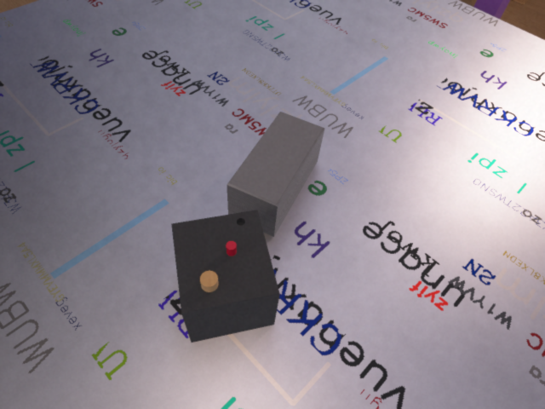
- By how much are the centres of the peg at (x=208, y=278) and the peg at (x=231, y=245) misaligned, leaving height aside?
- about 0.027 m
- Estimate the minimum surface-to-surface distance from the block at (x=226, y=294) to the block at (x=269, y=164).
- about 0.017 m
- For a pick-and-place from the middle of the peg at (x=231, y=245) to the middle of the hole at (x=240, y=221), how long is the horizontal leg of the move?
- about 0.025 m
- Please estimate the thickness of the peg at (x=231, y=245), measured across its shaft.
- about 0.007 m
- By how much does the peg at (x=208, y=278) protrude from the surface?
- about 0.008 m
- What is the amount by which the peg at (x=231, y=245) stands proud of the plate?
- about 0.009 m
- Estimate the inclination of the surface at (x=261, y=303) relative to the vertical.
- about 0°
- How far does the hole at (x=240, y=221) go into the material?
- about 0.006 m
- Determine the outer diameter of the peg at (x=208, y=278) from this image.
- about 0.011 m
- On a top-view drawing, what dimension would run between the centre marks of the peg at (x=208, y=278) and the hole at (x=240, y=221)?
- about 0.051 m
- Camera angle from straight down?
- about 36°
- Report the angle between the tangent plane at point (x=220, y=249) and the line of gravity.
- about 90°
